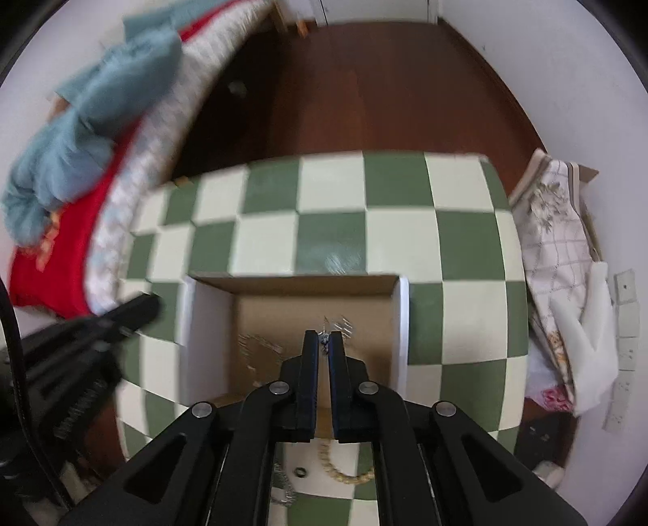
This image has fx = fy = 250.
What's the as-the-crow-flies distance from the open cardboard box at [312, 323] to pixel [508, 162]?
A. 98 cm
B. 34 cm
C. 69 cm
D. 49 cm
A.
How far off is the open cardboard box at [312, 323] from whoever took this picture?
A. 49 cm
B. 24 cm
B.
Based on this photo, what's the distance between pixel [369, 429] and pixel [127, 197]?
A. 55 cm
B. 31 cm
A.
camera to pixel [160, 351] distance pls
A. 46 cm
B. 27 cm
B.
Estimate, in the real 3D scene, the distance from pixel [133, 208] to pixel [160, 351].
A. 57 cm
B. 30 cm
B.
I'm wondering how far pixel [251, 243] is from pixel [216, 73].
A. 72 cm
B. 138 cm
C. 267 cm
D. 514 cm
A.
Depth of pixel [508, 162] from the viewer?
A. 69 cm
B. 102 cm
C. 46 cm
A.
